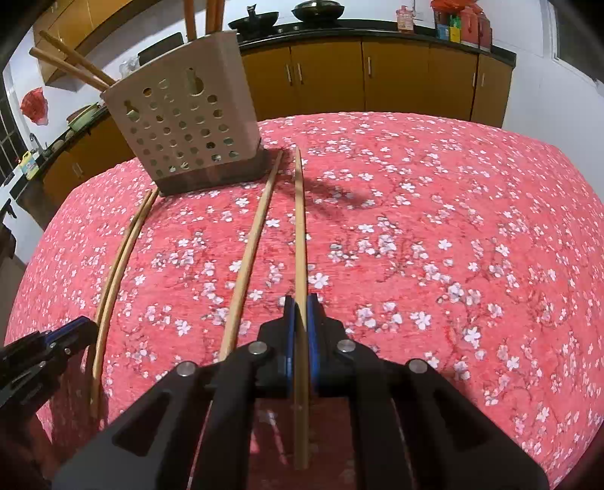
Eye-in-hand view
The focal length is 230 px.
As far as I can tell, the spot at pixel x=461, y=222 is 0.15 m from the camera.
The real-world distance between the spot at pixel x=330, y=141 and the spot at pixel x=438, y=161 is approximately 0.12 m.
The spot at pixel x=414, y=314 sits 0.12 m from the camera.
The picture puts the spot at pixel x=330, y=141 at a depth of 0.24 m.
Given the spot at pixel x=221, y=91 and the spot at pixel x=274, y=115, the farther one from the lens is the spot at pixel x=274, y=115.
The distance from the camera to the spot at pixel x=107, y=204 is 0.26 m.
